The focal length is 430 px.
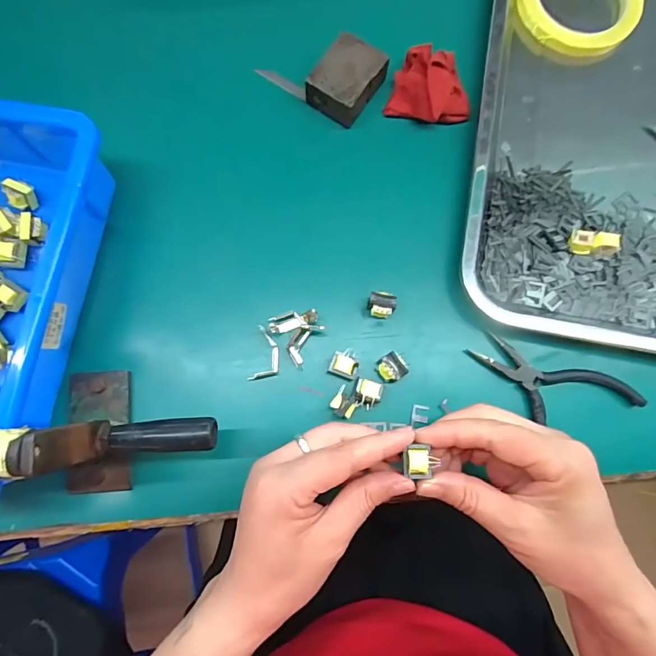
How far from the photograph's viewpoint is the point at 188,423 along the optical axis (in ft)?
0.774

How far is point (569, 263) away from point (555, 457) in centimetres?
17.0

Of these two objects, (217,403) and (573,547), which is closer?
(573,547)

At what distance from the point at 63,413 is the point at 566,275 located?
379mm

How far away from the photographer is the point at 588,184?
347 mm

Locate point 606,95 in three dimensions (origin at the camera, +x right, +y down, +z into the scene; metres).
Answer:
(0.235, -0.196, 0.364)

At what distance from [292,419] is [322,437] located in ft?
0.176

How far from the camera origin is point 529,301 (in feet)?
1.074

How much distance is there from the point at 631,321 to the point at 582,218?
88mm

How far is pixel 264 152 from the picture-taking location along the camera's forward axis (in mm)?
348

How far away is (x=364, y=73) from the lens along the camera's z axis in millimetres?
326

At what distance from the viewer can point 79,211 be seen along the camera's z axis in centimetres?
27.0

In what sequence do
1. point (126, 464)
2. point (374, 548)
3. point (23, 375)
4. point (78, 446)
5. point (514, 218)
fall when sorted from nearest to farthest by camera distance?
point (78, 446) < point (23, 375) < point (126, 464) < point (514, 218) < point (374, 548)

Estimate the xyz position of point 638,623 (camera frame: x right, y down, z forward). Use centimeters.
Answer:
(15.9, 15.1, 22.0)

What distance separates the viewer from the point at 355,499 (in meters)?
0.241

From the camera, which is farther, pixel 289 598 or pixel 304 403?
pixel 304 403

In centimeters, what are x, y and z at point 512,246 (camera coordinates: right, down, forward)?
(14.1, -6.2, 33.0)

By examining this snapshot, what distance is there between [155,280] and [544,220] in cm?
30.2

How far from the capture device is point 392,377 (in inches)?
11.90

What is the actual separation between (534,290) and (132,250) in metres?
0.306

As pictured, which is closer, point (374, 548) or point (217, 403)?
point (217, 403)

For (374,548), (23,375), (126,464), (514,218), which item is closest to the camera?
(23,375)

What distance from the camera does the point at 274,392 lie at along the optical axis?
1.014 feet
